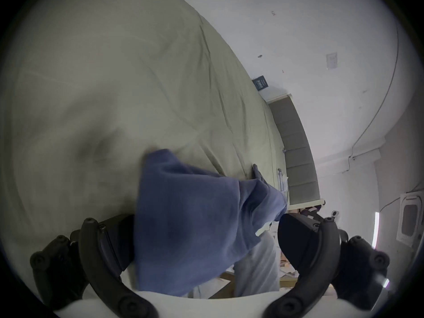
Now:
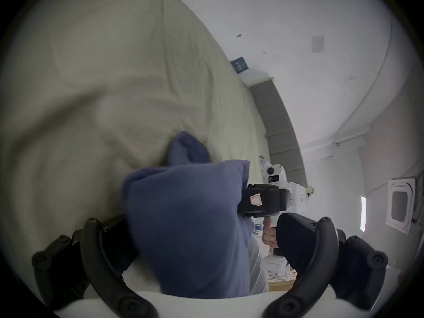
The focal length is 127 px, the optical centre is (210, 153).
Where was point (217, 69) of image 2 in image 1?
[245, 94]
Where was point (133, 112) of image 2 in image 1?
[217, 141]
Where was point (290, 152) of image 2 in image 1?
[304, 165]
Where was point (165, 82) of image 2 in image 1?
[224, 119]
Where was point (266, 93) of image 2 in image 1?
[284, 109]
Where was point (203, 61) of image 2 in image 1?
[236, 92]
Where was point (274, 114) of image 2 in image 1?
[292, 130]
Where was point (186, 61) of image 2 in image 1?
[229, 97]
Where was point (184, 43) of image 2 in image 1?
[225, 80]
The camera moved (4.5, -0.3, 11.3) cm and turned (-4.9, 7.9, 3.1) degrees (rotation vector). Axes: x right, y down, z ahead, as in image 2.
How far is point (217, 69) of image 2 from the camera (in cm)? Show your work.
Same point in image 1: (245, 94)
Lens distortion: too large to triangulate
Estimated depth ≈ 43.5 cm
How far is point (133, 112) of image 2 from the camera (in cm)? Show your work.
Same point in image 1: (217, 141)
Lens distortion: too large to triangulate
Estimated depth ≈ 9.0 cm
